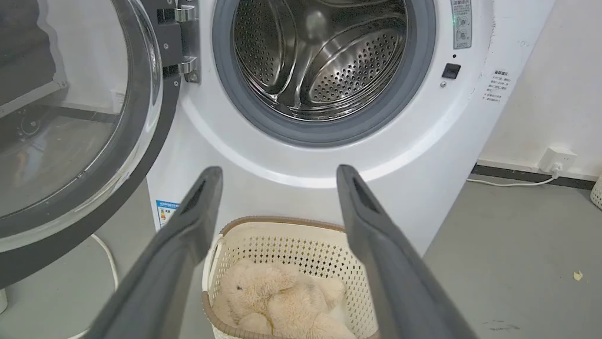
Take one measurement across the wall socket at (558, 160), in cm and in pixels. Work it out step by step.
Real size ~ 12.3 cm
Endpoints: (540, 160), (574, 160)
Size in the image = 574 - 540 = 34 px
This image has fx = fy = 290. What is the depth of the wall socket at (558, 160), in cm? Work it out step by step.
Depth = focal length * real size / size in the image = 290 * 12.3 / 34 = 104.9 cm
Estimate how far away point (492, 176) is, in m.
1.135
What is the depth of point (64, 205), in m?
0.301
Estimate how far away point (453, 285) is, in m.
0.691
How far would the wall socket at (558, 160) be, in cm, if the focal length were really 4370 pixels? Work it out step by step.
Depth = focal length * real size / size in the image = 4370 * 12.3 / 34 = 1580.9 cm
